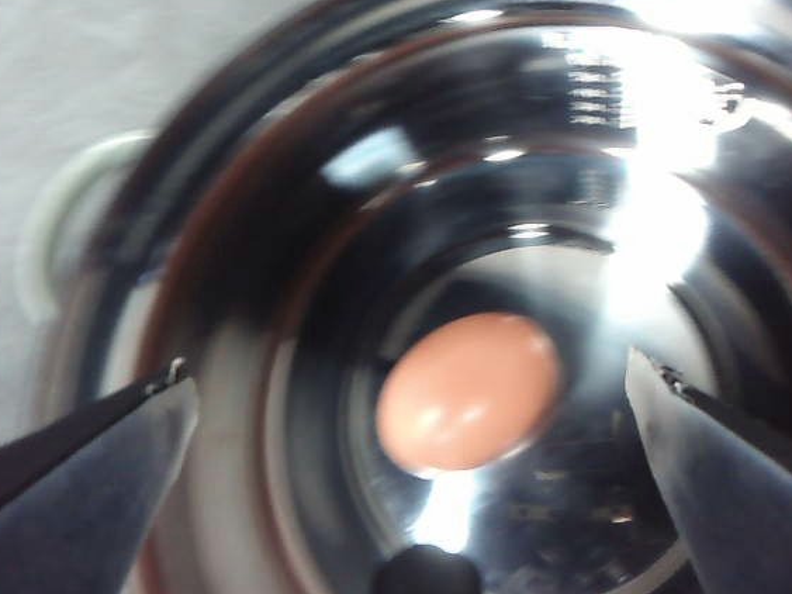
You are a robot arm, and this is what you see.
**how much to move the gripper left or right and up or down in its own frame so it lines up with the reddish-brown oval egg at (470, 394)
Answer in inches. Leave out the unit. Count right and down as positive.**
0.6, 1.3

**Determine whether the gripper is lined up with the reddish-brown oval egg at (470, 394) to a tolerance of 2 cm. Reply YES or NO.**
NO.

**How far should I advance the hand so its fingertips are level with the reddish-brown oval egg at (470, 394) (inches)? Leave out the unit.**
1.7

